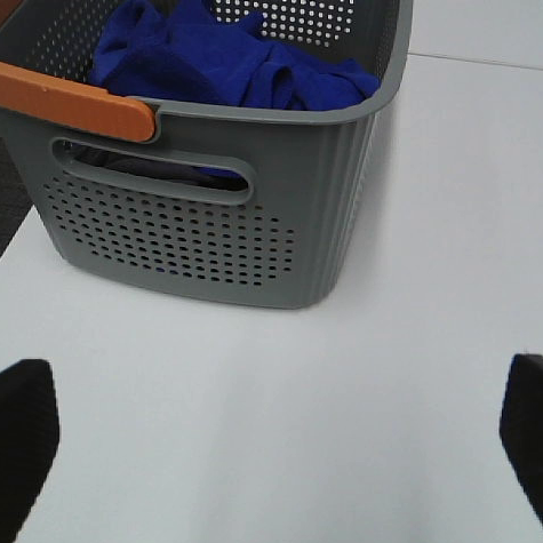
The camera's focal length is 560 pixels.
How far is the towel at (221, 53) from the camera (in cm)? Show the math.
Actual span ~ 25.1 cm
Opposite edges: (99, 41), (360, 67)
Span in pixels = sqrt((360 - 99)**2 + (67 - 41)**2) = 262 px
Depth = focal length * actual span / span in pixels = 560 * 25.1 / 262 = 53.6 cm
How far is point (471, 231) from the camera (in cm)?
49.7
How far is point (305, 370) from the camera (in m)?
0.402
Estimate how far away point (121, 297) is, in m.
0.435
